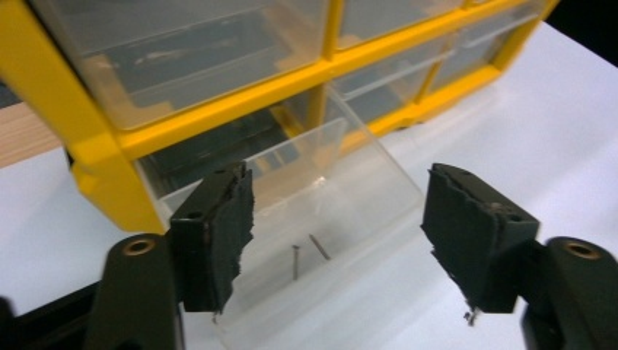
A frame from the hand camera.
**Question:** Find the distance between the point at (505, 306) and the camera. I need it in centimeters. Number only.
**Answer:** 8

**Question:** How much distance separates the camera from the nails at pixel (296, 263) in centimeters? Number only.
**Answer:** 24

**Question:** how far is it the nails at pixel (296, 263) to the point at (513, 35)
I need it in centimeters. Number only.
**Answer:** 31

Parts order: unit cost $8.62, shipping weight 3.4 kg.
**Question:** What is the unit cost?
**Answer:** The unit cost is $8.62.

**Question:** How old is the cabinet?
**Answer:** Can't tell from the photo.

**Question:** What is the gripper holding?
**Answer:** Nothing, it appears empty.

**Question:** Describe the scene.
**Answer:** A yellow-framed cabinet with clear plastic drawers sits on a white surface. One clear drawer at the bottom is pulled open, with two thin, dark nail- or screw-like pieces visible in it. Two black gripper fingers are in the foreground, spread apart.

